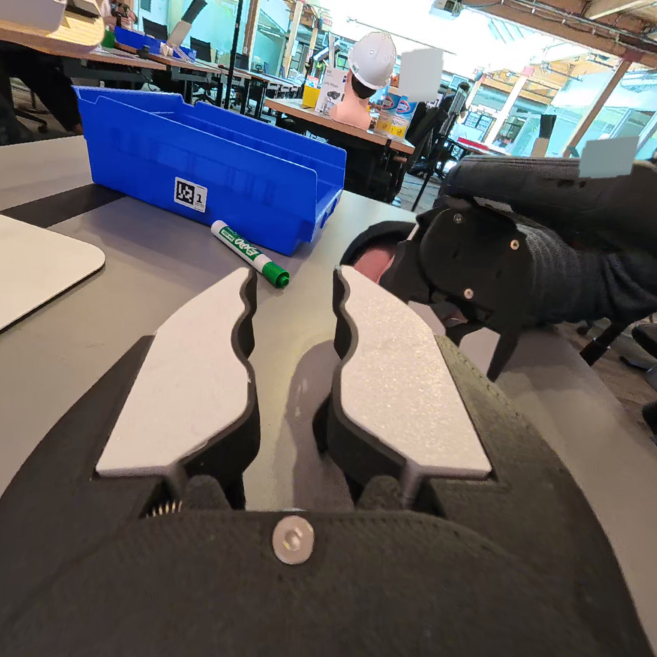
20 centimeters — is the blue bin at (240, 165) closer than that to the camera?

No.

42 centimeters — is pixel (245, 163) closer than that to the camera?

Yes.

20 centimeters — is the grey table at (160, 254) closer than that to the camera?

No.

44 centimeters — is the green-capped marker at (249, 252) closer than that to the camera?

Yes.

